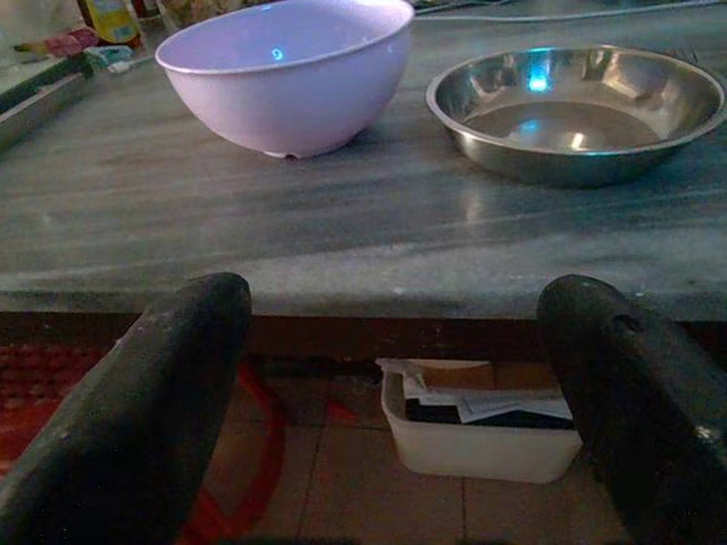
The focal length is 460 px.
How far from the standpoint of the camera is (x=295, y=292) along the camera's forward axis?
19.4 centimetres

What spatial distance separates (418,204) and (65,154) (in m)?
0.269

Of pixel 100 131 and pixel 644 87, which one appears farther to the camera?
pixel 100 131

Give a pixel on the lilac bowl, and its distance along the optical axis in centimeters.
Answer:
(286, 70), 20.5 centimeters

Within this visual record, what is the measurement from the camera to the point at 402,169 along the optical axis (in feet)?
0.818

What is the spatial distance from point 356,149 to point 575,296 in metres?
0.203

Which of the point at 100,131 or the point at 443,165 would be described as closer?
the point at 443,165

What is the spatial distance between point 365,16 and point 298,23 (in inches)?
2.02

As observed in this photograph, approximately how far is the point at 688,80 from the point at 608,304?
21.3 centimetres

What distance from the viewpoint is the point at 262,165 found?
27.2cm

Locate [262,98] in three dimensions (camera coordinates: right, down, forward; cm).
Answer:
(-5.0, -8.8, 21.9)

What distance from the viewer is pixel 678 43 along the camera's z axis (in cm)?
33.2

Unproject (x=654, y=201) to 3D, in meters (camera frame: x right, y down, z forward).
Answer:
(0.131, -0.036, 0.206)

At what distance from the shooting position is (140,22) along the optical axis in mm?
544

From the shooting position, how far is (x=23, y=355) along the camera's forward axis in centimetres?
51.2

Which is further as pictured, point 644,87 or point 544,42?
point 544,42

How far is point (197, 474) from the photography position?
0.075 meters

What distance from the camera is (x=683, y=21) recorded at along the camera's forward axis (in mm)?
371
